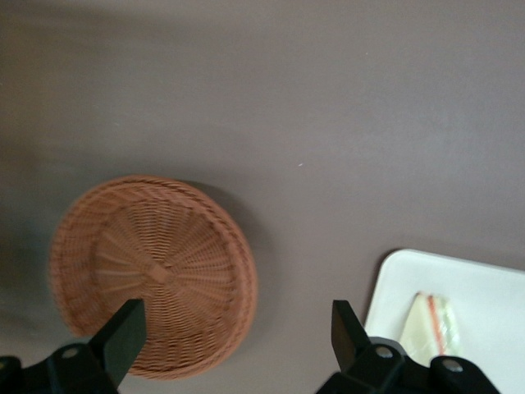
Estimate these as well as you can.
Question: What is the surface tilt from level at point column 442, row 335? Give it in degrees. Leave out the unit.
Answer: 5

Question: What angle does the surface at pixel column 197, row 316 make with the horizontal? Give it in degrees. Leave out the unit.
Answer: 3

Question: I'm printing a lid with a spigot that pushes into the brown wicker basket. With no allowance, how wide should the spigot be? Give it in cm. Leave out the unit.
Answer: 27.0

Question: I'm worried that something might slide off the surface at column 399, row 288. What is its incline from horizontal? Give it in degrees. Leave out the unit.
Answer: 1

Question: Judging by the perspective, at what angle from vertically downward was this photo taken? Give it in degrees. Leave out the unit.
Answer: 11

